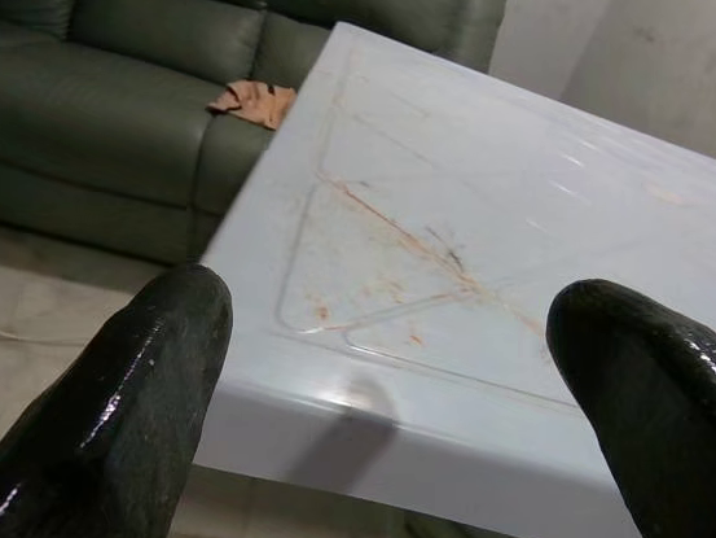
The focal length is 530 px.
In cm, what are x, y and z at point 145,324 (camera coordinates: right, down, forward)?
(-3.0, 0.8, 7.3)

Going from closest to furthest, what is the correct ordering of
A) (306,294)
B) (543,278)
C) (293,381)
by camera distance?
(293,381) → (306,294) → (543,278)

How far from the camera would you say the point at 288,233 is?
0.833 feet

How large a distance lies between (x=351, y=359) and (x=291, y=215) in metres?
0.100

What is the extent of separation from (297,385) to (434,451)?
0.168 ft

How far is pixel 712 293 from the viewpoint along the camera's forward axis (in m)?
0.373

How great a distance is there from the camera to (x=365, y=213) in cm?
30.0

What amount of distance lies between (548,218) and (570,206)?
55 millimetres

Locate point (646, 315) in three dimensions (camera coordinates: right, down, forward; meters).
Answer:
(0.044, 0.007, 0.080)

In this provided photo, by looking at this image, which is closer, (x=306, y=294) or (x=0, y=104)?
(x=306, y=294)

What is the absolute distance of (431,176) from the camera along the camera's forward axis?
38.9 centimetres

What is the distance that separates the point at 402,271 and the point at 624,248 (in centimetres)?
22.4

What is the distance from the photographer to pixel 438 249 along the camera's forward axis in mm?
294

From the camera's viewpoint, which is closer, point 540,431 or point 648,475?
point 648,475

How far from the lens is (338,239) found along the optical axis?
26.7 cm

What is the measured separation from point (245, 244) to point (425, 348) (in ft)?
0.300

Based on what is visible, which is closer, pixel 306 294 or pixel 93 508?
pixel 93 508

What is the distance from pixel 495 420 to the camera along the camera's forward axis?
0.637ft

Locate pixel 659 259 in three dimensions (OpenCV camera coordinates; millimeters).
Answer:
(230, -7, 397)

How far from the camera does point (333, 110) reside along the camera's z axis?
0.443m

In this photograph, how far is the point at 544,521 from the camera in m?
0.190

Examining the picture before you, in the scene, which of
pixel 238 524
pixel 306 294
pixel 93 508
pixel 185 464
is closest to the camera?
pixel 93 508

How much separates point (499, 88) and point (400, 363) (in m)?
0.677
